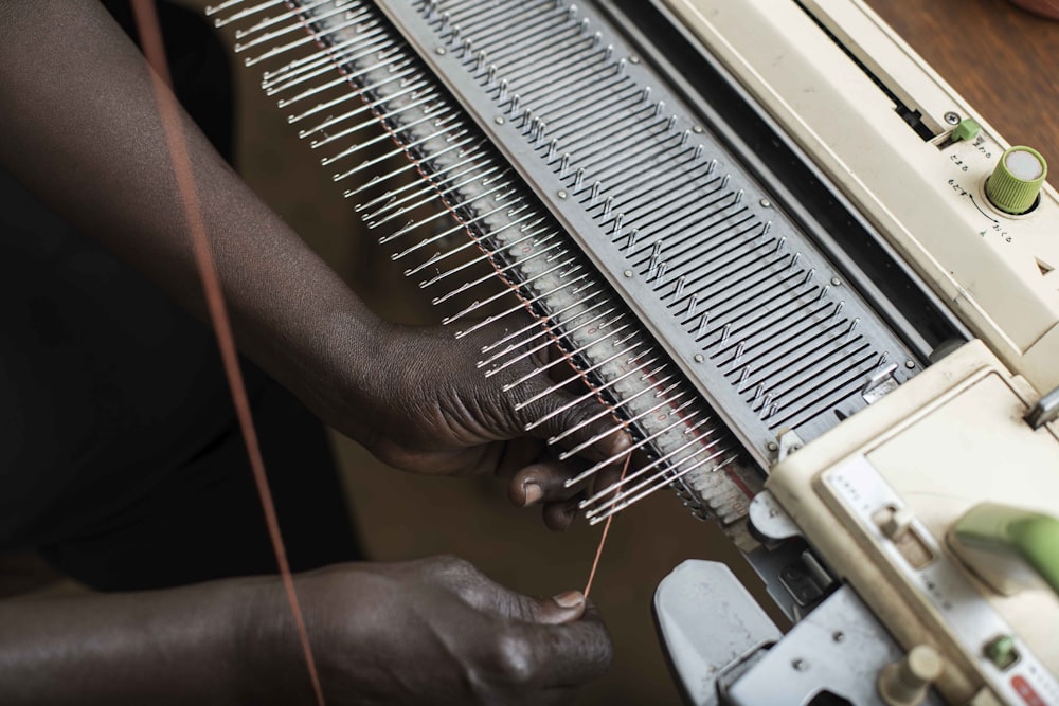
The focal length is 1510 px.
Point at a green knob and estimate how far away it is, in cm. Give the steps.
Location: (1017, 180)
Edge pixels: (1001, 210), (1034, 149)
Size in the image = sqrt((1034 - 1001)^2 + (210 - 149)^2) = 69 px
Actual size: about 2.7 cm
Distance from the camera = focal length * actual size / size in the image = 1510 * 2.7 / 69 = 59.1 cm
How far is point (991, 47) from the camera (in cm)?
71.4
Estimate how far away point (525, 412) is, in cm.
64.3
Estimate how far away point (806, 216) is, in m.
0.63
